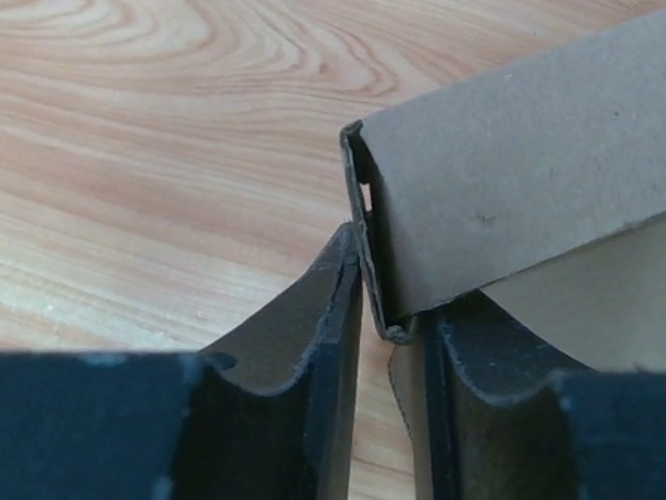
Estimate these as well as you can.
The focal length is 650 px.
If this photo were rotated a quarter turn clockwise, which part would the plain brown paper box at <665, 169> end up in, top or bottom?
Bottom.
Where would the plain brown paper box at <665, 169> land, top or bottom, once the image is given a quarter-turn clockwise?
Bottom.
